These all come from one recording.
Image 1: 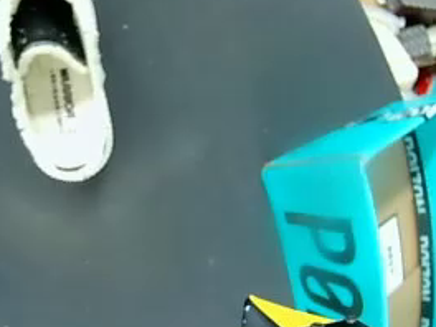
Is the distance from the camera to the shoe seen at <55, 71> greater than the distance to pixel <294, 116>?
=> No.
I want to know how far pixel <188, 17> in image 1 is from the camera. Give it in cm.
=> 37.7 centimetres.
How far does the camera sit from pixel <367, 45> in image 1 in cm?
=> 49.3 centimetres.
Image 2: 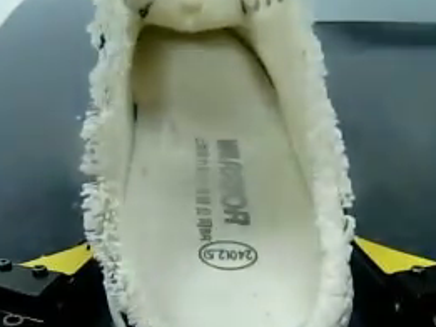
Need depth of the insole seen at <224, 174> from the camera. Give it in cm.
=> 12.8 centimetres.
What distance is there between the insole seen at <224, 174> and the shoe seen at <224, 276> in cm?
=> 4.2 centimetres.
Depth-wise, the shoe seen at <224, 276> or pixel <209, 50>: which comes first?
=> The shoe seen at <224, 276>.
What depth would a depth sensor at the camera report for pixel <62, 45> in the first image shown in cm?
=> 24.9 centimetres.
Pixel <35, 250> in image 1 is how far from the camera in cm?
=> 29.4 centimetres.
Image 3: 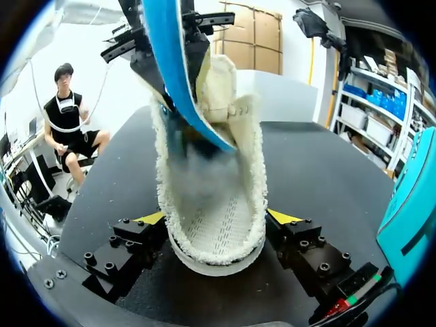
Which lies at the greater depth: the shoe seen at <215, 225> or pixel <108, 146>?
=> Pixel <108, 146>.
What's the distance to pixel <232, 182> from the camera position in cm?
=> 11.8 centimetres.
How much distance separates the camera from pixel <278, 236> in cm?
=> 8.1 centimetres.
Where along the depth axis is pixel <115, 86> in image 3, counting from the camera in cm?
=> 109.8 centimetres.
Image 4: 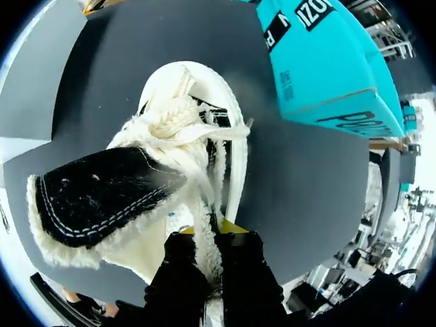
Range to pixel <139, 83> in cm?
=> 16.3 centimetres.
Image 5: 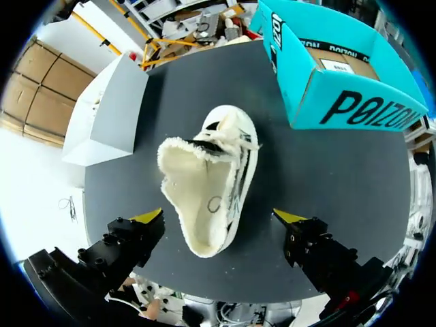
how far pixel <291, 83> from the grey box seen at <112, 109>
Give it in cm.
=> 38.4 centimetres.
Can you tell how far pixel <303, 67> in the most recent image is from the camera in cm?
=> 11.6 centimetres.
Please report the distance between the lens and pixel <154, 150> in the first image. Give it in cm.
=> 34.7 centimetres.
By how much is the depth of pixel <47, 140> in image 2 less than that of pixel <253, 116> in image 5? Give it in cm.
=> 7.9 centimetres.
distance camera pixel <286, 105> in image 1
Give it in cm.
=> 41.6 centimetres.
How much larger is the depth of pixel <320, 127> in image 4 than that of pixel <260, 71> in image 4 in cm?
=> 3.3 centimetres.
